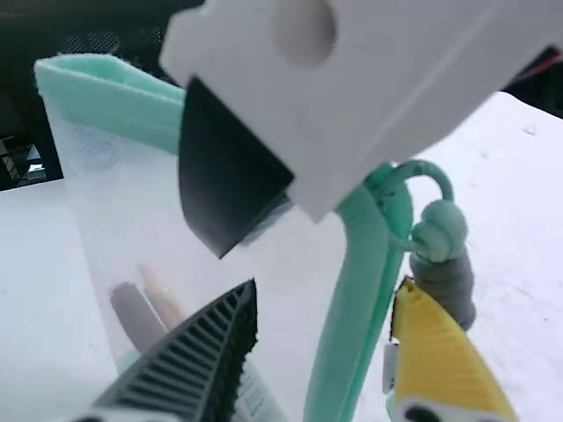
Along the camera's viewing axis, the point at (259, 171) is 3 inches out.
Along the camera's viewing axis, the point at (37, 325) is 13 inches out.
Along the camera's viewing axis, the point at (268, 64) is 3 inches out.
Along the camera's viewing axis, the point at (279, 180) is 3 inches out.
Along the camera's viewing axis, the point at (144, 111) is 4 inches out.
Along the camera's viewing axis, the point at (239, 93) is 3 inches out.
